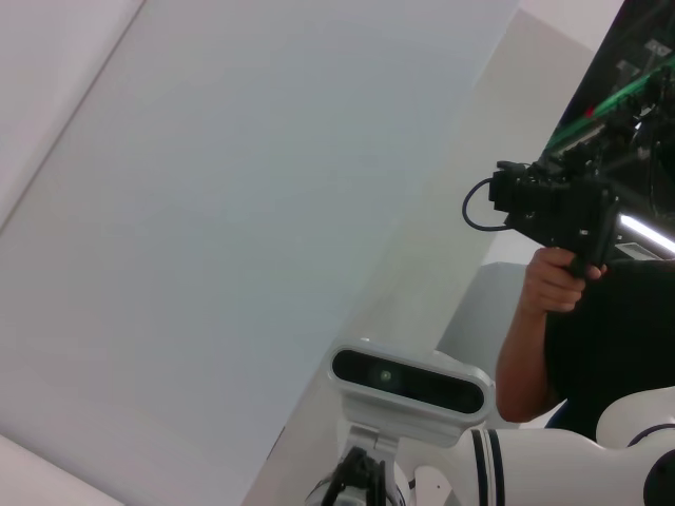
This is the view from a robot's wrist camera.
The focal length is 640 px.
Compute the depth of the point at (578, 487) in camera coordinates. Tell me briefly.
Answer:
Somewhere near 42.0 centimeters.
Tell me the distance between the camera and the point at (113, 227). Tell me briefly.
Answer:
Looks like 70.0 centimeters.
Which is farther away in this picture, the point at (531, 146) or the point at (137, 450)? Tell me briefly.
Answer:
Looks like the point at (531, 146).
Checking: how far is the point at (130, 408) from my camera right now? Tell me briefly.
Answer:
I'd say 69.2 centimeters.
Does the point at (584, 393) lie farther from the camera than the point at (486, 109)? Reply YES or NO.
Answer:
NO
